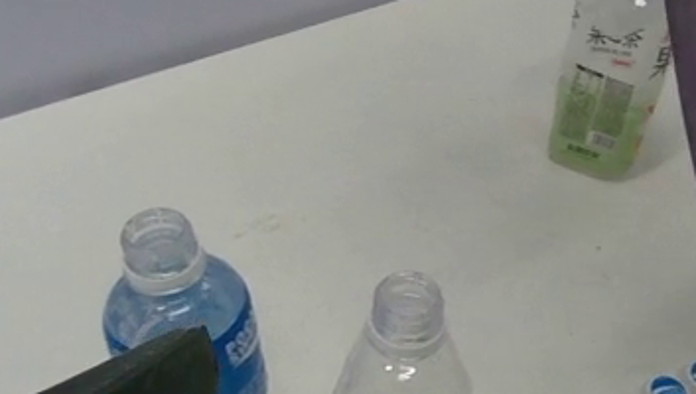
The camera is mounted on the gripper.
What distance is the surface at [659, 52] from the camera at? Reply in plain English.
I'd estimate 60.3cm.
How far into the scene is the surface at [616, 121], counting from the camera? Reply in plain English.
Around 65.0cm.
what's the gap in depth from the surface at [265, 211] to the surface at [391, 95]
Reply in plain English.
11.2cm.
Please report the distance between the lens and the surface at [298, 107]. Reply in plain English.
I'd estimate 74.4cm.
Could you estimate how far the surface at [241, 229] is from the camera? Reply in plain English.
Around 63.8cm.
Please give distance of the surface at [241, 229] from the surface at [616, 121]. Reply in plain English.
Just about 29.7cm.
